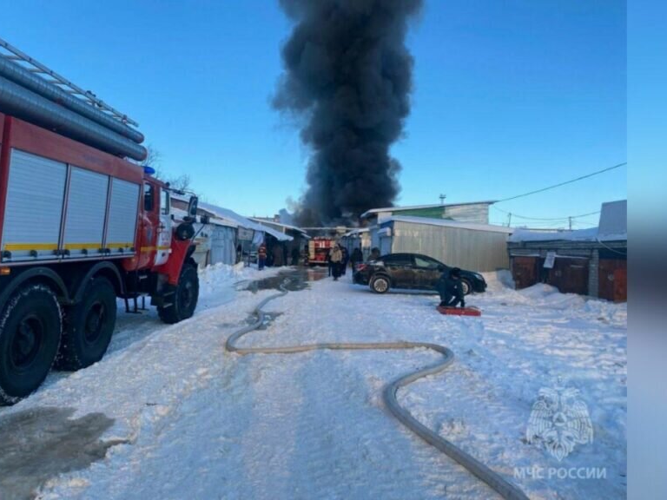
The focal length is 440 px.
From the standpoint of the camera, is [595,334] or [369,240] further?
[369,240]

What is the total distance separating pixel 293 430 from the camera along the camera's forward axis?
12.4 ft

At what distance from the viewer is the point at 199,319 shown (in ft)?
28.8

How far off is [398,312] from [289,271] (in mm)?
17955

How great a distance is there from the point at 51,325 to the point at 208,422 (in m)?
2.28

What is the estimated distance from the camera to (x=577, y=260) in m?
13.7

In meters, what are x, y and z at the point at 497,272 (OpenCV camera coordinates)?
(6.87, 0.94, 19.37)

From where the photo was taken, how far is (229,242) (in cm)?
2561

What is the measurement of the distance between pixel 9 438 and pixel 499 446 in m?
3.92

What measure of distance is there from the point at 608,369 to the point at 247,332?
520cm

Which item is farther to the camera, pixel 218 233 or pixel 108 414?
pixel 218 233

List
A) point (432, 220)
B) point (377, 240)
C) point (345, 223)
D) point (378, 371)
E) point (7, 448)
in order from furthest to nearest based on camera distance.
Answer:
1. point (345, 223)
2. point (377, 240)
3. point (432, 220)
4. point (378, 371)
5. point (7, 448)

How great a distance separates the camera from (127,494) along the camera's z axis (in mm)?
2757

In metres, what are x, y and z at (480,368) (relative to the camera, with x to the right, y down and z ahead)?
(1.79, 1.46, 5.59)

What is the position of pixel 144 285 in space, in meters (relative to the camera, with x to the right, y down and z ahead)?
(-3.37, 0.63, 7.54)

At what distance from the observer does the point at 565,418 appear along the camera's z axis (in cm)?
410

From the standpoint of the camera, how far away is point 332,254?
21.2 meters

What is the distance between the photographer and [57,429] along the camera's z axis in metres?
3.63

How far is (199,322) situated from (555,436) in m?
6.52

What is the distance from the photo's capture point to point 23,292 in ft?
13.7

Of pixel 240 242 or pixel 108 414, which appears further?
pixel 240 242

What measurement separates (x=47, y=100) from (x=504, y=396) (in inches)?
224

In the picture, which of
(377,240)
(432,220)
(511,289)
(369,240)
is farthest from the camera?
(369,240)
